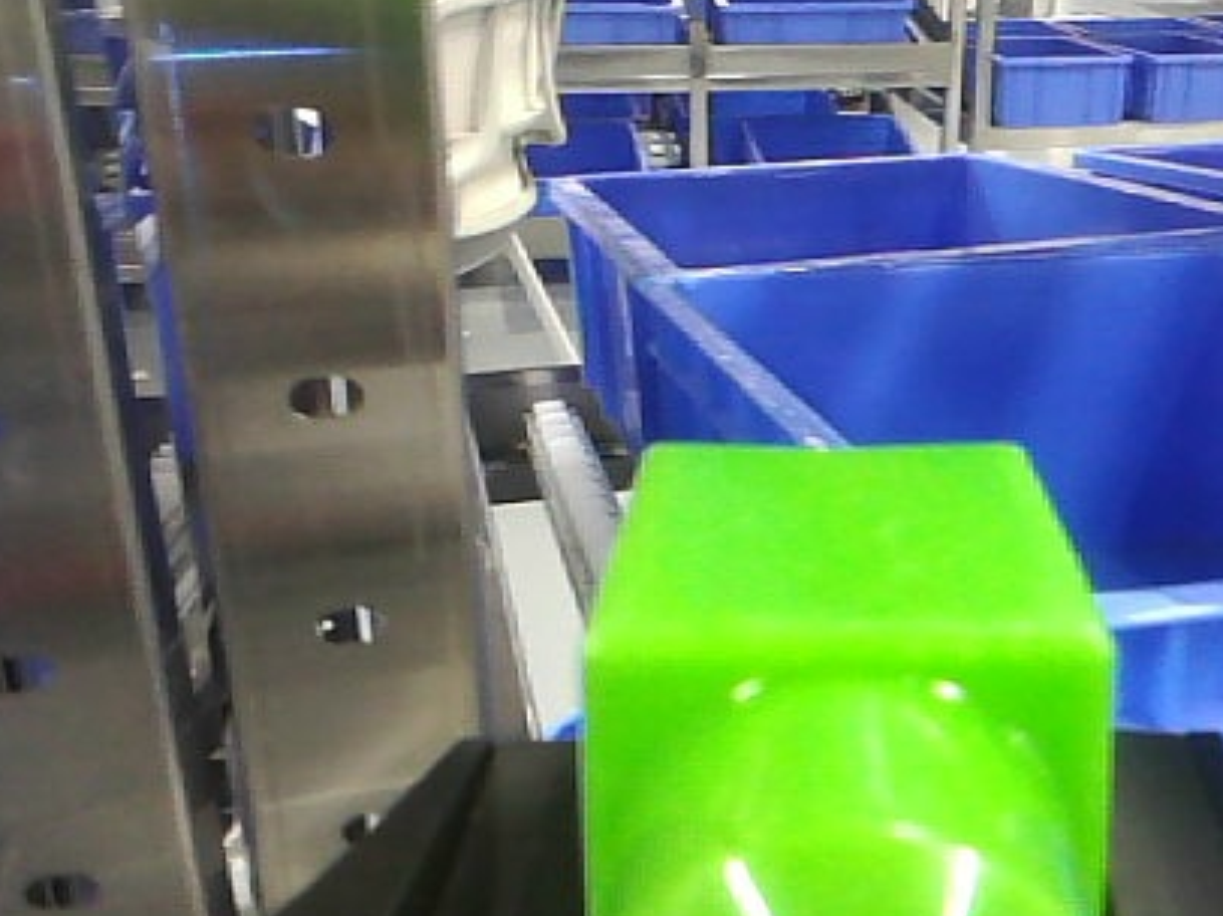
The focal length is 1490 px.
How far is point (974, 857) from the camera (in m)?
0.080
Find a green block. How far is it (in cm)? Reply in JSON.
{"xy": [850, 655], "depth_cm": 8.9}
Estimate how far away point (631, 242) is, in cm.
77.1
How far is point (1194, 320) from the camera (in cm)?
73.0
